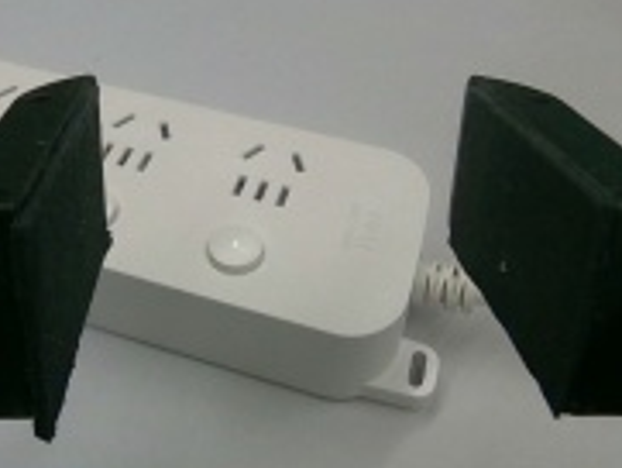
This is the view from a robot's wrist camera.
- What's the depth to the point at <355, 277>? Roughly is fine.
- Looks like 196 mm.
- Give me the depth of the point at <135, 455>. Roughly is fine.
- Somewhere near 194 mm.
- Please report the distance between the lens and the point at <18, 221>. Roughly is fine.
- 75 mm.
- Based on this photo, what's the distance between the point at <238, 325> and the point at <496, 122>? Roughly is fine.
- I get 108 mm.
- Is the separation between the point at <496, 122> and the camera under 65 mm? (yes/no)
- No
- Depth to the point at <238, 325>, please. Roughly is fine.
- Maybe 194 mm.
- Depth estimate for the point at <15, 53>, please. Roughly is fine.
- I'd estimate 293 mm.
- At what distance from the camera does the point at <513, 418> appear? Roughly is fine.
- It's about 209 mm away.
